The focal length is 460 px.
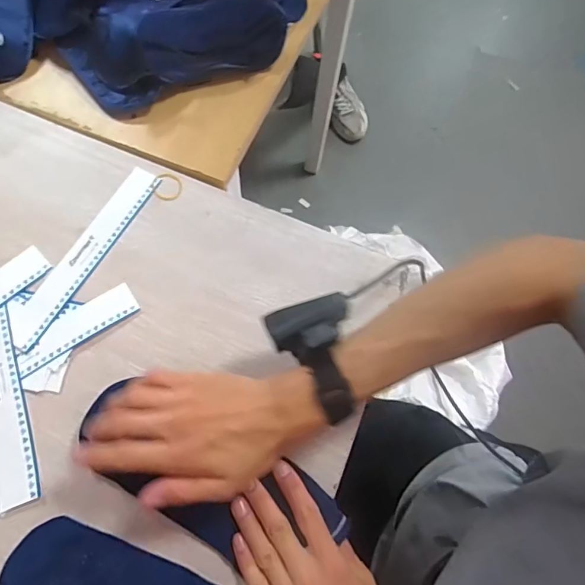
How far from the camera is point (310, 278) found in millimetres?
467

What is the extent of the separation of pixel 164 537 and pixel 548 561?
0.960 ft

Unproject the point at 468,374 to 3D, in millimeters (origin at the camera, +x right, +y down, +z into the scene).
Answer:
(303, 140, 832)

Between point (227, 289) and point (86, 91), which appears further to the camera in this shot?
point (86, 91)

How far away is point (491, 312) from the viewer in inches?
13.69

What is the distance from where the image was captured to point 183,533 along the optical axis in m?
0.391

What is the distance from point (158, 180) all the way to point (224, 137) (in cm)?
9.1

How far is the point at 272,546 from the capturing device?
37.6 centimetres

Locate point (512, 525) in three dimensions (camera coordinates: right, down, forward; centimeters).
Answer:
(18.5, 19.5, 41.7)

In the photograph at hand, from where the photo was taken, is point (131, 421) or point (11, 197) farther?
point (11, 197)

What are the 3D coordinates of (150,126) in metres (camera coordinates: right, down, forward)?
(-0.166, -0.194, 0.516)

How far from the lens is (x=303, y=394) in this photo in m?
0.362

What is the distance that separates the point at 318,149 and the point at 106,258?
3.108 ft

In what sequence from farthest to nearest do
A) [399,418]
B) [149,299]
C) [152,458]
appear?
[399,418], [149,299], [152,458]

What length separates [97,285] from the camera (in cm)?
44.6

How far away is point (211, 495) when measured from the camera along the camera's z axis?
1.133 feet

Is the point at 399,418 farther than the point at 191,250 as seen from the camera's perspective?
Yes

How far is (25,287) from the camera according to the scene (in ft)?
1.442

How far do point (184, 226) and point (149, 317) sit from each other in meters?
0.103

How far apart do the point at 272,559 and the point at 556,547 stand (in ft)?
0.685

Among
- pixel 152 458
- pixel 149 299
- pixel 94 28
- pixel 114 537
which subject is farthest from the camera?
pixel 94 28

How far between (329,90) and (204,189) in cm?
72.0

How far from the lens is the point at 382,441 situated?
2.046 feet
